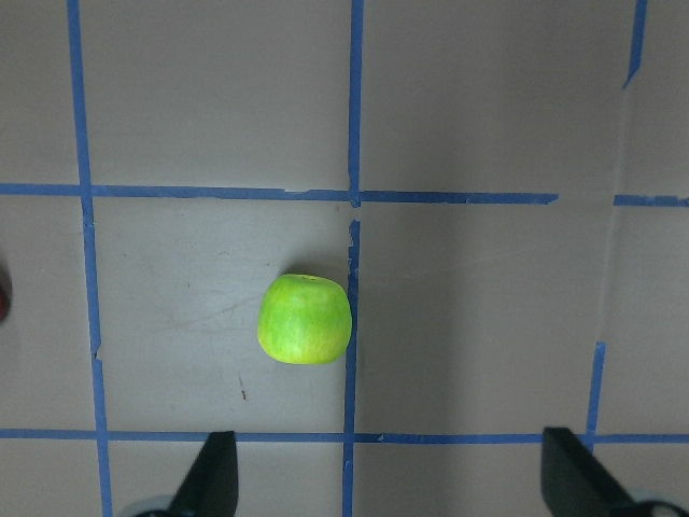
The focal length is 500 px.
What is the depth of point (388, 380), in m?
0.493
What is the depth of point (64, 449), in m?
0.502
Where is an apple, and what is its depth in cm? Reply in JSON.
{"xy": [305, 317], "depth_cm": 41.3}
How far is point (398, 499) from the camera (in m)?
0.523
